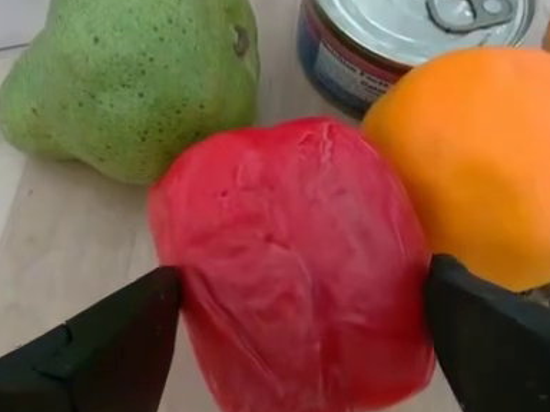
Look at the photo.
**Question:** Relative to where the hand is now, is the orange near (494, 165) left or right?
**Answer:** right

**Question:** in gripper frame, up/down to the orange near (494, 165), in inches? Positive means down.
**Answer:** -1.0

